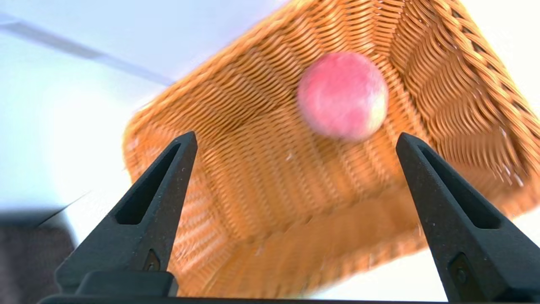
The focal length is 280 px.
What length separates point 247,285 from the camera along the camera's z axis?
233mm

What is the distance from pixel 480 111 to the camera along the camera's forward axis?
0.178 metres

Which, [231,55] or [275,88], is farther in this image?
[275,88]

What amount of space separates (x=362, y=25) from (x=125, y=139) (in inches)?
9.38

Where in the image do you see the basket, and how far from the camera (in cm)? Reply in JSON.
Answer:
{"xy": [253, 106], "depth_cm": 28.9}

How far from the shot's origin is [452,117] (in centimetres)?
20.6

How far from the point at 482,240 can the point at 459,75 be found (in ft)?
0.492

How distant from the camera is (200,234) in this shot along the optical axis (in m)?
0.285

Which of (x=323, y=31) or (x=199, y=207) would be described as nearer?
(x=323, y=31)

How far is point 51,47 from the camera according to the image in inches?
6.73

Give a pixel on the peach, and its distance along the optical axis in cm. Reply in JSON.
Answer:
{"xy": [343, 95], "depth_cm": 21.0}

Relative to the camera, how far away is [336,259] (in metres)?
0.199

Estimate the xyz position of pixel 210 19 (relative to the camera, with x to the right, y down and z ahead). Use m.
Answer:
(-0.046, -0.101, 0.204)

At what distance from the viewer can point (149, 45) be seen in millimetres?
203

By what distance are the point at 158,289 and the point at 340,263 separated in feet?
0.520

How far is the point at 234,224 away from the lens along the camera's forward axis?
0.310 metres

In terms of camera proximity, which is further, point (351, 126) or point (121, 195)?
point (121, 195)

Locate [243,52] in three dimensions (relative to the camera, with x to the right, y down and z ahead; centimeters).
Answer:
(-2.4, -8.5, 22.7)

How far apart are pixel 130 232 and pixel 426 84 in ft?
0.764
